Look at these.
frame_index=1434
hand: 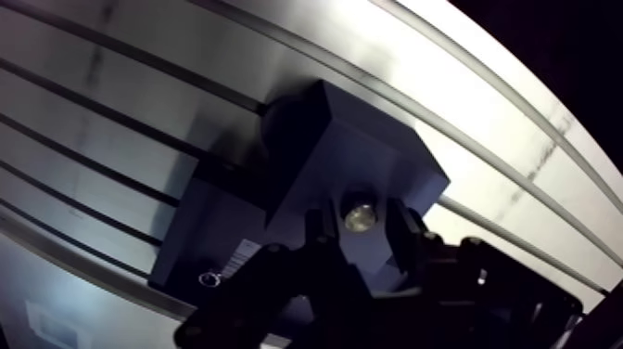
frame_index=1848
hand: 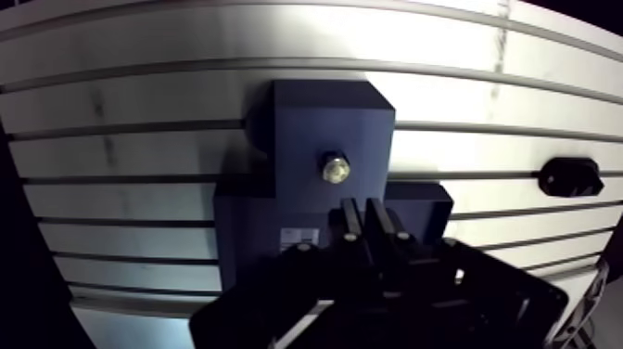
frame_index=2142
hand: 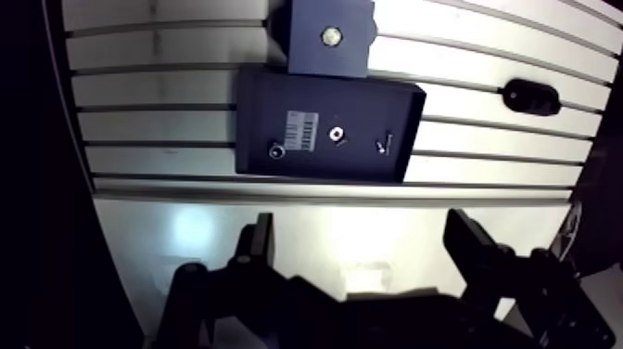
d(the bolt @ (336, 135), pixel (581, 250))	274 cm
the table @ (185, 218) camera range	47 cm
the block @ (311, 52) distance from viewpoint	31 cm
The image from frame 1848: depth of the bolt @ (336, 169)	22 cm
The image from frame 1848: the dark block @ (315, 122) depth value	21 cm
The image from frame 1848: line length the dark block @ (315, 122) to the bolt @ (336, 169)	3 cm
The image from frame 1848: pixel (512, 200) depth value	34 cm
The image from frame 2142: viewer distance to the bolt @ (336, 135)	42 cm
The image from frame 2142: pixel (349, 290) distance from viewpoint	57 cm
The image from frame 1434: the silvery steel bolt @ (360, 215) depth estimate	18 cm
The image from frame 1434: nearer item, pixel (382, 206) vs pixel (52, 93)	pixel (382, 206)
